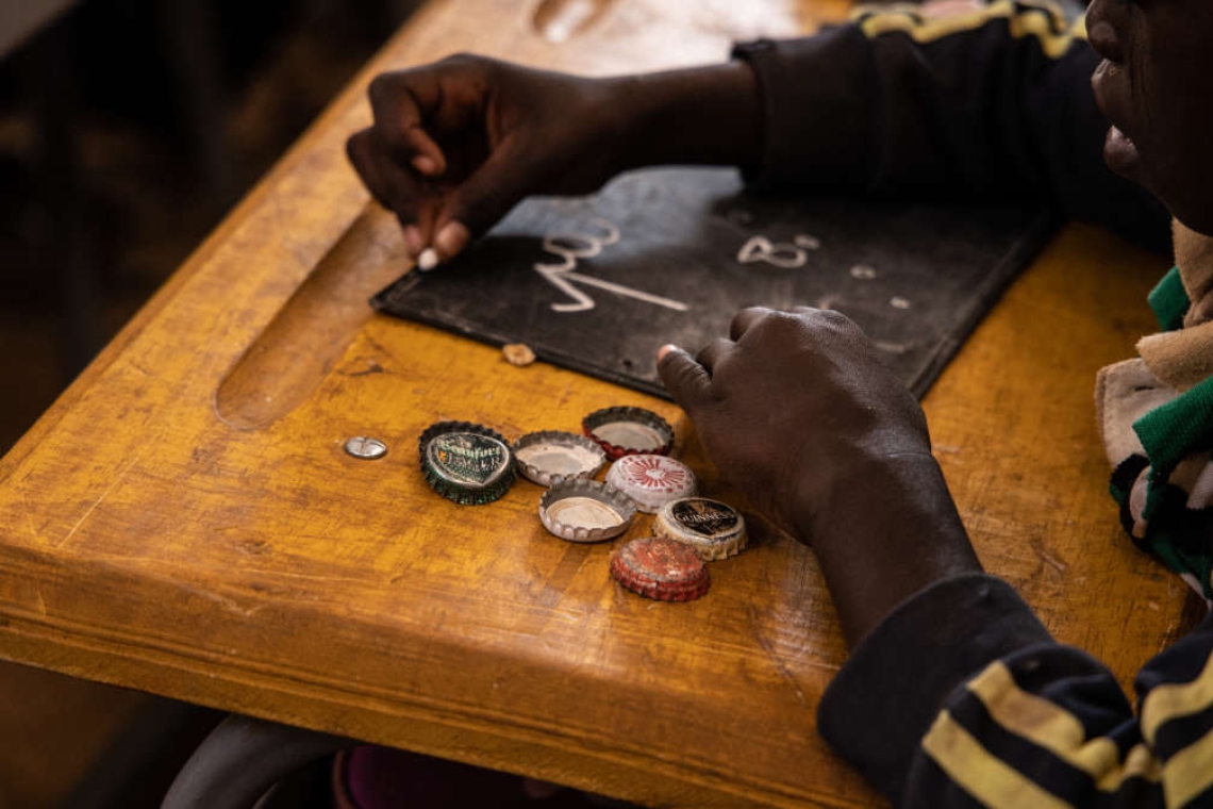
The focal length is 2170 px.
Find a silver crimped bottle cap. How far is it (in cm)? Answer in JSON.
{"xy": [585, 511], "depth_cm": 69.6}
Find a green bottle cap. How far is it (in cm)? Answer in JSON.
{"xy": [466, 462], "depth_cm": 70.2}
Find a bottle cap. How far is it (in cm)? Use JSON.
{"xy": [660, 568], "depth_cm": 66.5}
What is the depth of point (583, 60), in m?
1.026
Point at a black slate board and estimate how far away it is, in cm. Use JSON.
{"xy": [707, 276], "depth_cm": 84.5}
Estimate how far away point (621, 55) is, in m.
1.037
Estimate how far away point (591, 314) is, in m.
0.807
